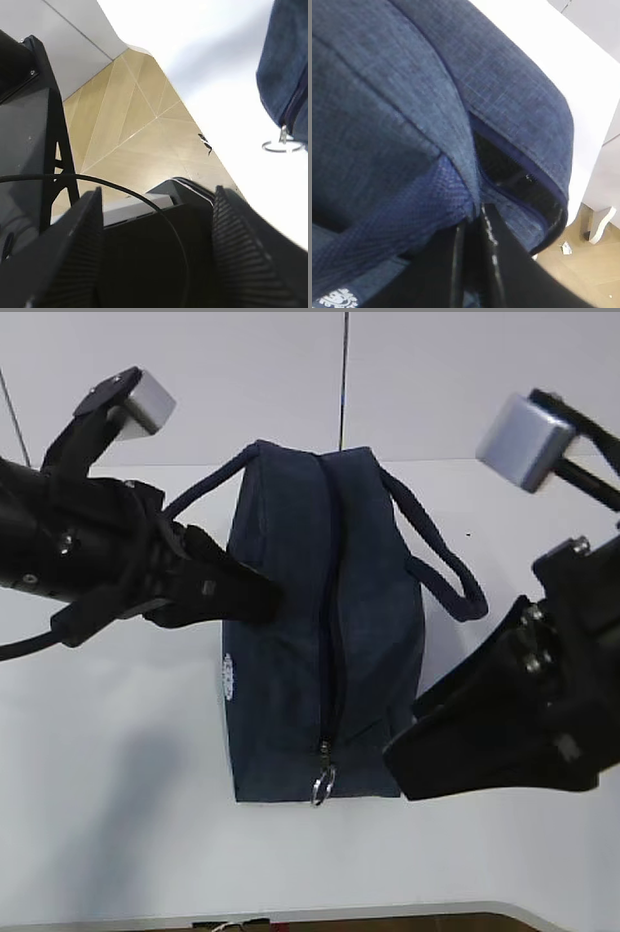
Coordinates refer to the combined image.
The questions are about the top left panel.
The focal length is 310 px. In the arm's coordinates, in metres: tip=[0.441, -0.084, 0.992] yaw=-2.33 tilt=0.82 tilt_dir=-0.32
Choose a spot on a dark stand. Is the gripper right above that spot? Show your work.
Dark stand: pixel (17, 128)
Where the gripper would land: (240, 224)
Gap right in the picture ≈ -0.325 m
Gap up in the picture ≈ 0.151 m
Picture right, in the arm's axes = (cos(yaw), sin(yaw)) = (cos(-2.33), sin(-2.33)) = (-0.688, -0.725)
Picture up, in the arm's axes = (-sin(yaw), cos(yaw)) = (0.725, -0.688)
Move = gap right · picture right + gap up · picture up = -0.325 · (-0.688, -0.725) + 0.151 · (0.725, -0.688) = (0.333, 0.132) m
Target = tip + move = (0.441, -0.084) + (0.333, 0.132) = (0.774, 0.048) m
Distance to move = √(0.333² + 0.132²) = 0.358 m
Lined up (within 0.02 m)? 0.358 ≥ 0.02, so no
